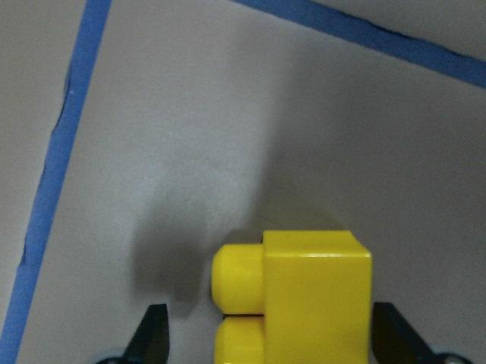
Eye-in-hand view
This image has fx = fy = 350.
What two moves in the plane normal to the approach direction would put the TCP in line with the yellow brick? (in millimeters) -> 13 mm right, 21 mm up
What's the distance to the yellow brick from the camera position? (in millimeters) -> Approximately 124 mm
